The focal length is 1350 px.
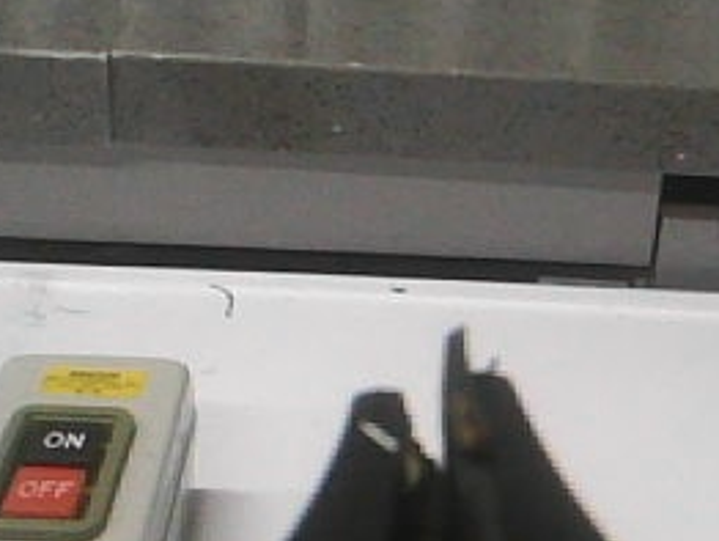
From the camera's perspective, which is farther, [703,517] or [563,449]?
[563,449]

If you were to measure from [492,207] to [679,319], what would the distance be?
0.285 feet

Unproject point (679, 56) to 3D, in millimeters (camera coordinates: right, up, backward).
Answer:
(131, 87, -542)

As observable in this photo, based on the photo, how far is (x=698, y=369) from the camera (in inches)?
20.06

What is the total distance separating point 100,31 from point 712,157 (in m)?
0.248

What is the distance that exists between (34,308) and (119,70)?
3.82 inches

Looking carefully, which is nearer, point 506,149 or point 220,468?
point 220,468

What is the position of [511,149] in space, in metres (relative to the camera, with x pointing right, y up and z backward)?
(0.060, 0.047, -0.525)

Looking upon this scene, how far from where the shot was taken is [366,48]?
0.534 m

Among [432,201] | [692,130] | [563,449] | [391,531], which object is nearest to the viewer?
[391,531]

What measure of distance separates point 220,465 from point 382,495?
35.9 cm

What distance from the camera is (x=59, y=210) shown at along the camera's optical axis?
0.560 m

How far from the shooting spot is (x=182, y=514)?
39.1 centimetres

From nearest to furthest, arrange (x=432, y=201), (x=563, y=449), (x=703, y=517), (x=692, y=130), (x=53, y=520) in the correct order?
(x=53, y=520) < (x=703, y=517) < (x=563, y=449) < (x=692, y=130) < (x=432, y=201)

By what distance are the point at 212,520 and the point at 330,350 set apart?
104mm

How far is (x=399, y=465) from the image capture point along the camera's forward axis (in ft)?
0.324

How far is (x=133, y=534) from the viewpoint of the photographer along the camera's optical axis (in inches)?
13.34

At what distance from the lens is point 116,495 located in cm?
35.1

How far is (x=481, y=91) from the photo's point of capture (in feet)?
1.689

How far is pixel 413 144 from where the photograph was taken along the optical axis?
1.726 ft

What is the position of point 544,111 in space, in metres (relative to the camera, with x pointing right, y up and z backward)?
(0.072, 0.061, -0.517)

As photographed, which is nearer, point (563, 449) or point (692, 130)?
point (563, 449)

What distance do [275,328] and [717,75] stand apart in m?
0.199
